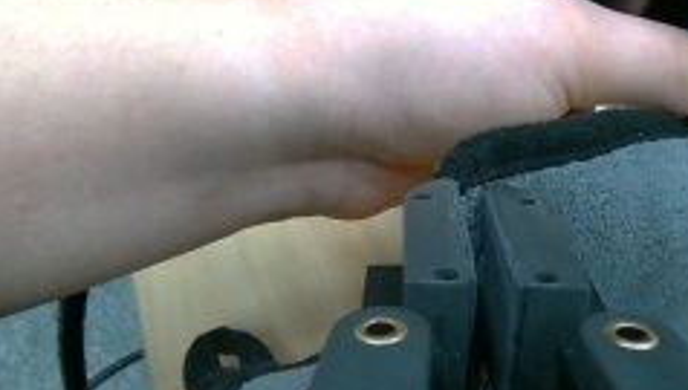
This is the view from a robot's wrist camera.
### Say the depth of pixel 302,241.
~257 millimetres.

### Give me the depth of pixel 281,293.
~237 millimetres.

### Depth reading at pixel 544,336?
~74 millimetres.

